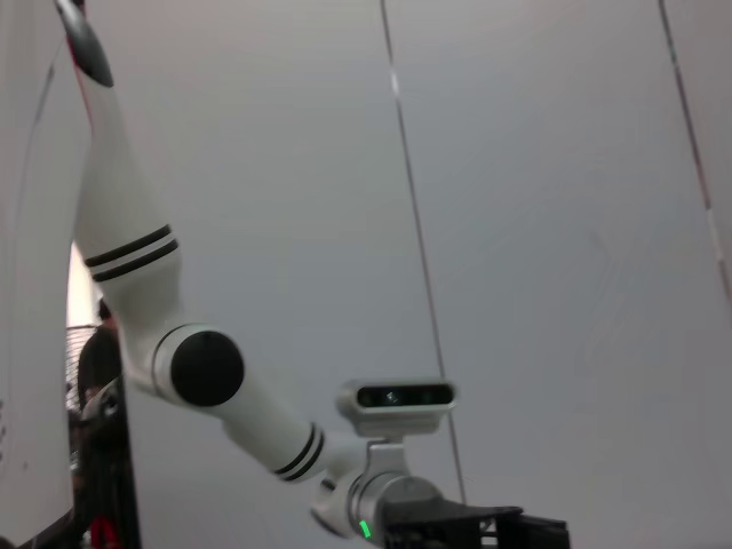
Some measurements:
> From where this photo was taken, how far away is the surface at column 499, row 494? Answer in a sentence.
That's 0.848 metres.
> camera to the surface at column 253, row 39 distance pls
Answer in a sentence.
I'd say 0.891 metres.
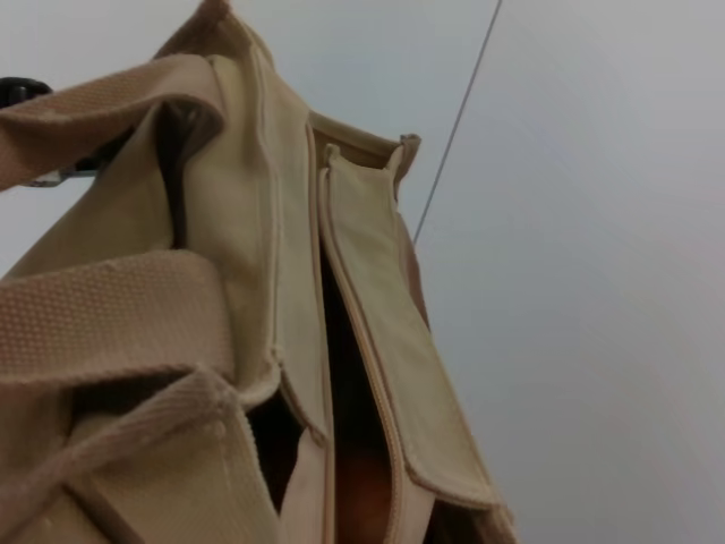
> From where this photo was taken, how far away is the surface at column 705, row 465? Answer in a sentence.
That's 0.499 metres.
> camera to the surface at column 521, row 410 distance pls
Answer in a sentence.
I'd say 0.578 metres.
